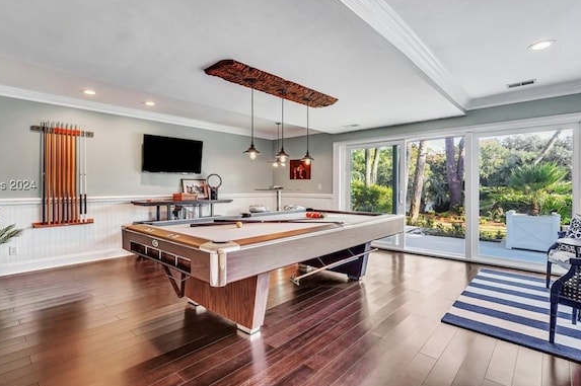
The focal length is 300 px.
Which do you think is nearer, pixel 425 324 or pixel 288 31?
pixel 288 31

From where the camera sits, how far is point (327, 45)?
2424 mm

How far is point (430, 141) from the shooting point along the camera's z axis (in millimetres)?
5337

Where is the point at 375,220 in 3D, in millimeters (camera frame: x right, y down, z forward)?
(983, 314, 3477)

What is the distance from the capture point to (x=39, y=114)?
4.05 meters

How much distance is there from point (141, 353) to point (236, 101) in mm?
3024

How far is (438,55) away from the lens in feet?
9.58

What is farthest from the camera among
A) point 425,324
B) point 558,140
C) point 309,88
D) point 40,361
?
point 558,140

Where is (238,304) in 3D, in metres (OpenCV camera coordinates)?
(-0.43, 0.93, 2.47)

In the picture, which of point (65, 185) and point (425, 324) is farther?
point (65, 185)

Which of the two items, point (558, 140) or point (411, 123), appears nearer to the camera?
point (558, 140)

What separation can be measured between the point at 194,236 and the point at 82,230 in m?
3.45

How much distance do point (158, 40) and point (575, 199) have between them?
512 centimetres

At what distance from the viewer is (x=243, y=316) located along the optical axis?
2435mm

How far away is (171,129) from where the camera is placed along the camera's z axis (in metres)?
5.47

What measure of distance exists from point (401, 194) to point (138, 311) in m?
4.53

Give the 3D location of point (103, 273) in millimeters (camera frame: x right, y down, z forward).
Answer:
(-2549, 1091, 3998)

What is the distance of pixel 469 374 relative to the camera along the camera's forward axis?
1977 millimetres

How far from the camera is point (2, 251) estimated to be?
3.80m

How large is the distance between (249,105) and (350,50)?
2.00 metres

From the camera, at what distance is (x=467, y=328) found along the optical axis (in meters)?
2.57

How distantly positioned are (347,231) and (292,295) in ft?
3.32

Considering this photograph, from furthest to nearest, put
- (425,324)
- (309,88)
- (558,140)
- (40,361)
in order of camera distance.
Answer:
(558,140) > (309,88) > (425,324) > (40,361)
